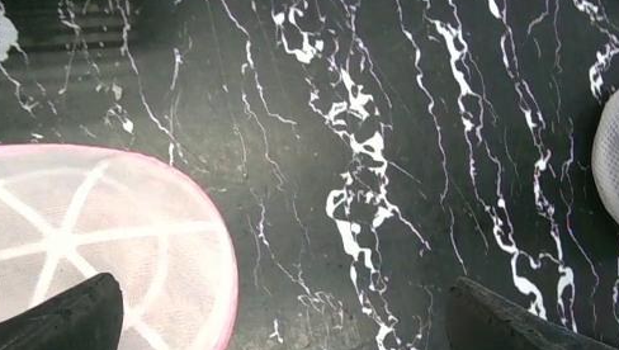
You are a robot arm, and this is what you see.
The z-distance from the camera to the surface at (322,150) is 0.39 meters.
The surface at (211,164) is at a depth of 0.36 meters.
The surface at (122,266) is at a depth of 0.23 meters.
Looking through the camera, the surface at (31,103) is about 0.32 meters away.
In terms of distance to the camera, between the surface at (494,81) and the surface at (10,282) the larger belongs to the surface at (494,81).
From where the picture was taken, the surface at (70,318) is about 0.11 meters away.
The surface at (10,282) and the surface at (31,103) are 0.15 meters apart.
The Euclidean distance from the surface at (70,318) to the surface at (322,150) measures 0.29 meters.
